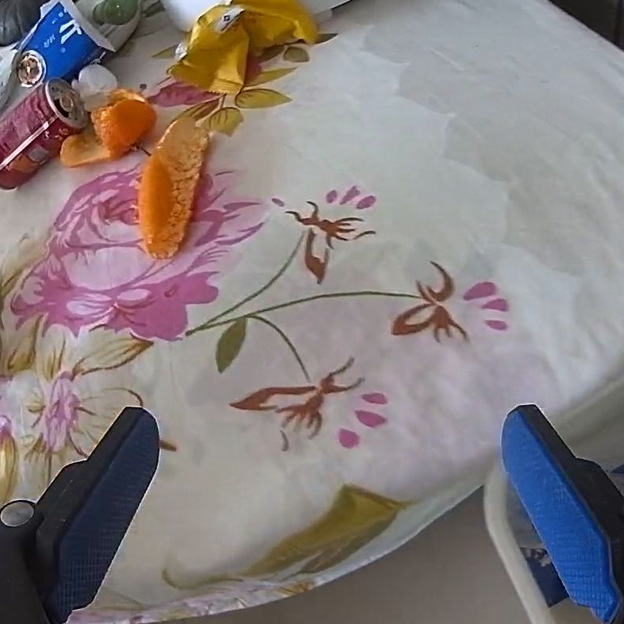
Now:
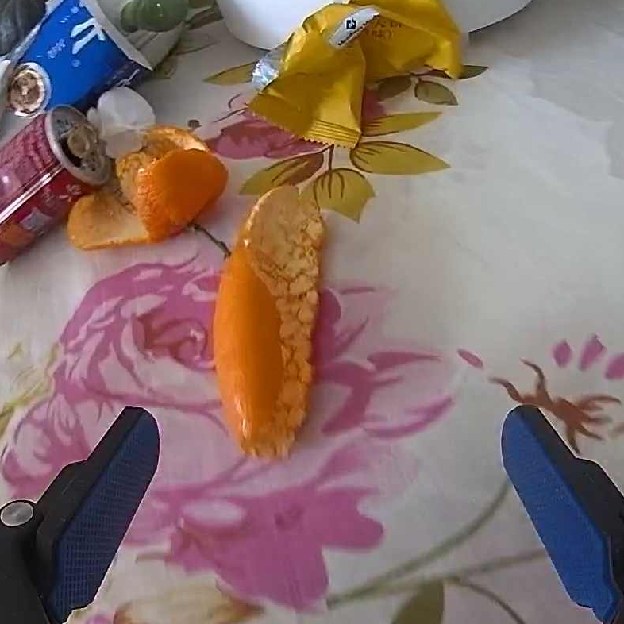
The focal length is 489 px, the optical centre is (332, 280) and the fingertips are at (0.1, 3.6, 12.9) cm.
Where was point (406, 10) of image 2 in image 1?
[266, 4]
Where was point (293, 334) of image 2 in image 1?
[185, 197]
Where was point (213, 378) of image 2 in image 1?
[141, 227]
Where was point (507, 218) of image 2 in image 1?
[318, 127]
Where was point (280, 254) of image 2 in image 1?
[183, 157]
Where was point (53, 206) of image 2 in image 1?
[50, 143]
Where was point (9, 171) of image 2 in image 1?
[21, 122]
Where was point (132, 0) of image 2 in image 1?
[100, 3]
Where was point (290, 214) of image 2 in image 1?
[189, 134]
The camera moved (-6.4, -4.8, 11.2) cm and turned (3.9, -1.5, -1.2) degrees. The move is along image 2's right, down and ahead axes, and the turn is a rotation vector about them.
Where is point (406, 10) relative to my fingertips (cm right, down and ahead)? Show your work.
Same point in image 1: (266, 4)
Lens distortion: too large to triangulate
Estimated depth ≈ 18.5 cm
Right of the camera ≈ 3.2 cm
Down from the camera ≈ -11.6 cm
Offset = (right, down, depth) - fingertips = (3.2, -11.6, 18.5) - (0.1, 3.6, 12.9) = (3.1, -15.2, 5.6) cm
Would closing now pinch that exact spot? no
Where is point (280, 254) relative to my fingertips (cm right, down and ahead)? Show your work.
Same point in image 1: (183, 157)
Lens distortion: too large to triangulate
Estimated depth ≈ 16.3 cm
Right of the camera = (x - centre x) * depth / focal length = (280 - 332) * 16.3 / 489 = -1.7 cm
Down from the camera = (y - centre y) * depth / focal length = (254 - 280) * 16.3 / 489 = -0.9 cm
Offset = (right, down, depth) - fingertips = (-1.7, -0.9, 16.3) - (0.1, 3.6, 12.9) = (-1.8, -4.5, 3.4) cm
Would closing now pinch that exact spot? no
